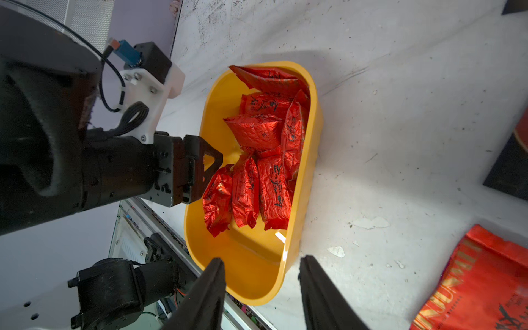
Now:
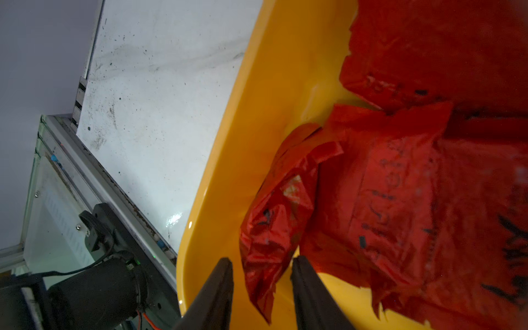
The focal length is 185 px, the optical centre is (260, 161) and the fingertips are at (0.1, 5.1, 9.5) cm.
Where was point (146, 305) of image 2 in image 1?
[178, 284]
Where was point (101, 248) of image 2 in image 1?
[154, 258]
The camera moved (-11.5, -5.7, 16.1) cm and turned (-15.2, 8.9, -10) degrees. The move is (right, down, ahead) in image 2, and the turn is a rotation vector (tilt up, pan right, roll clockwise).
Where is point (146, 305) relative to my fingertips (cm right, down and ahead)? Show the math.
In image 1: (178, 284)
Lens distortion: small
With the camera's turn undone = (178, 284) rotated by (15.2, -8.9, 10) degrees = (138, 213)
Shift in y = 213 - 305 = -92 px
Pixels from centre = 213 - 161 = 52 px
Depth = (focal length * move down - pixels from centre * move ahead) / shift = (185 * (-5.7) - 52 * 16.1) / (-92) = (-1054.5 - 837.2) / (-92) = -1891.7 / (-92) = 20.6 cm
Right of the camera: about -12.8 cm
Down from the camera: about 15.0 cm
From the fingertips = (right, down, depth) - fingertips = (-12.8, 15.0, 20.6) - (0.1, 5.1, 9.5) = (-12.9, 9.9, 11.1) cm
Between the fingers? no
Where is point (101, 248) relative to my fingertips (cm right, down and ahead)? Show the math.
In image 1: (154, 258)
Lens distortion: small
With the camera's turn undone = (154, 258) rotated by (15.2, -8.9, 10) degrees = (112, 187)
Shift in y = 187 - 248 = -61 px
Pixels from centre = 187 - 161 = 26 px
Depth = (focal length * move down - pixels from centre * move ahead) / shift = (185 * (-5.7) - 26 * 16.1) / (-61) = (-1054.5 - 418.6) / (-61) = -1473.1 / (-61) = 24.1 cm
Right of the camera: about -20.8 cm
Down from the camera: about 10.7 cm
From the fingertips = (right, down, depth) - fingertips = (-20.8, 10.7, 24.1) - (0.1, 5.1, 9.5) = (-20.9, 5.6, 14.6) cm
Between the fingers? no
